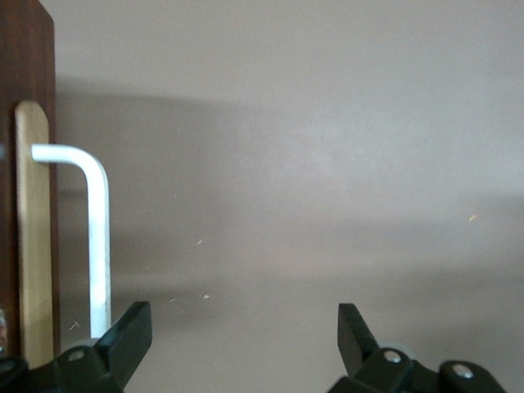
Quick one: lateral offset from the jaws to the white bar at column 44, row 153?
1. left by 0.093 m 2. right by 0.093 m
1
